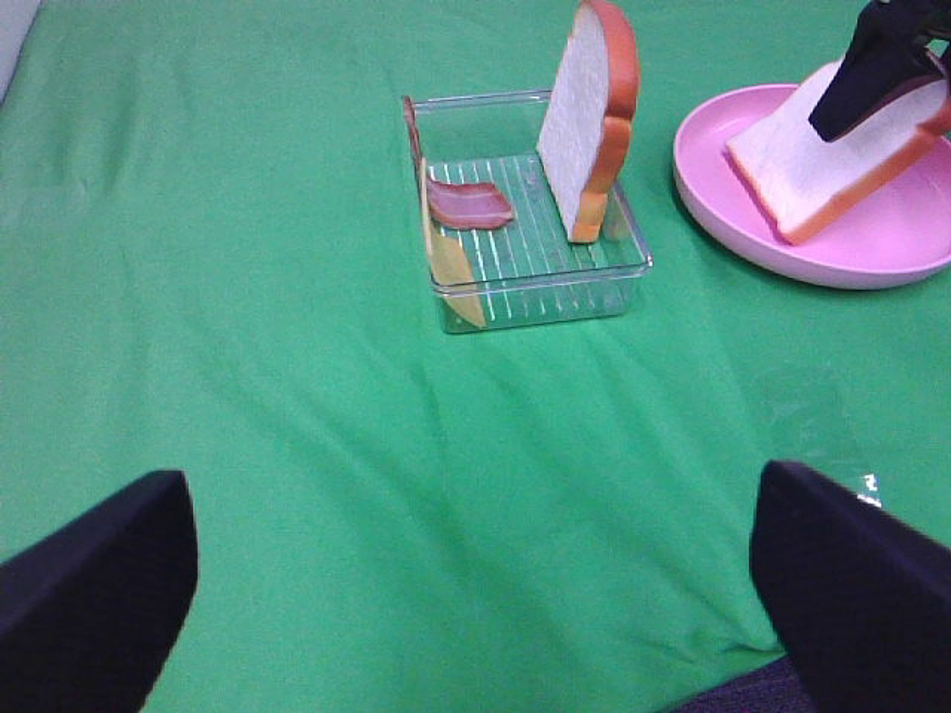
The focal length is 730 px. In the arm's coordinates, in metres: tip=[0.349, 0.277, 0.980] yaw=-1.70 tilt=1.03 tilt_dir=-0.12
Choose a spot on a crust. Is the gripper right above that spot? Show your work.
Crust: at (618, 36)
Spot straight below the gripper: below the image
Offset right in the image ≈ 0.087 m
Offset up in the image ≈ 0.353 m
Image right, in the arm's axes = (cos(yaw), sin(yaw)) = (cos(-1.70), sin(-1.70)) = (-0.129, -0.992)
Image up, in the arm's axes = (-sin(yaw), cos(yaw)) = (0.992, -0.129)
Move = offset right · image right + offset up · image up = 0.087 · (-0.129, -0.992) + 0.353 · (0.992, -0.129) = (0.339, -0.132) m
Goal = tip + move = (0.349, 0.277) + (0.339, -0.132) = (0.688, 0.145) m
Length of the move = √(0.339² + (-0.132)²) = 0.364 m
Lined up (within 0.02 m)? 0.364 ≥ 0.02, so no
